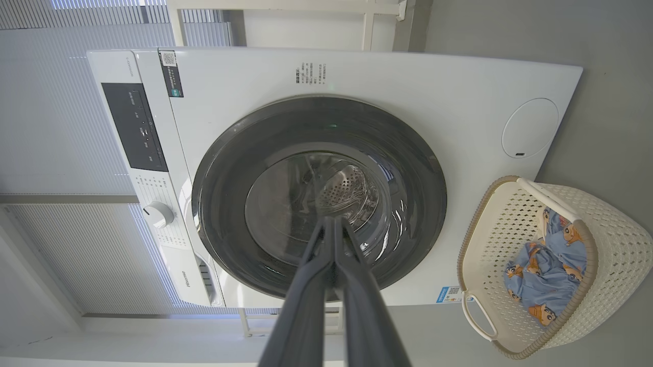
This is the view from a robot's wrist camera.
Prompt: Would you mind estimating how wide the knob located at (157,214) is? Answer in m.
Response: About 0.05 m.

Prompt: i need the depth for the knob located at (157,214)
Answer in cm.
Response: About 47 cm.

